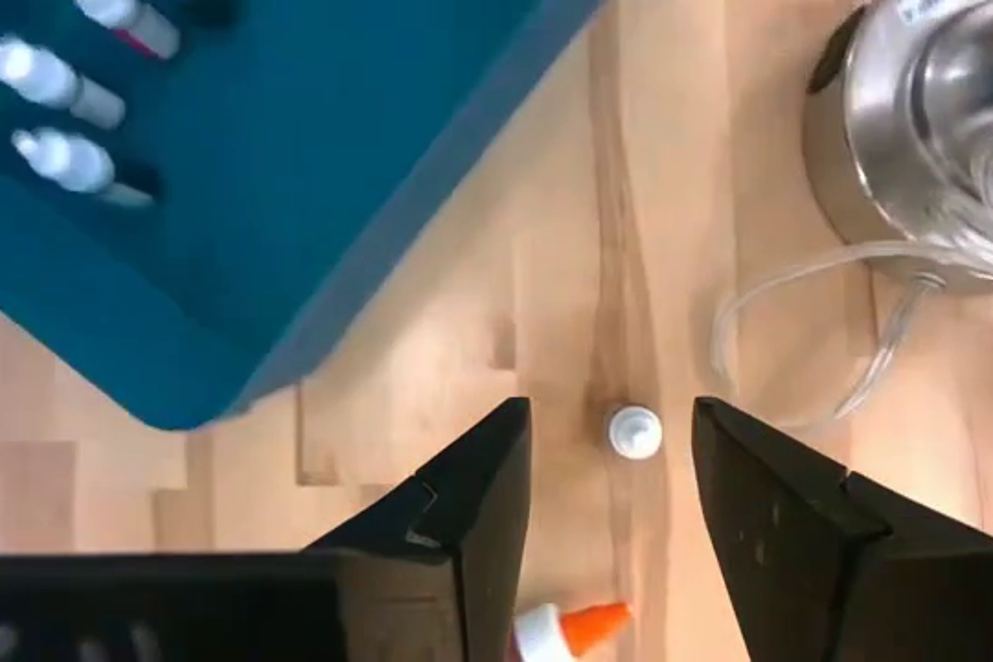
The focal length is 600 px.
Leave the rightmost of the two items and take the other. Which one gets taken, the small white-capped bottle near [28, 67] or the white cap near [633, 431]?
the small white-capped bottle
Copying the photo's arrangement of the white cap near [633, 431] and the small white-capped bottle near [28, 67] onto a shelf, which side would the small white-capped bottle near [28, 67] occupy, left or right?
left
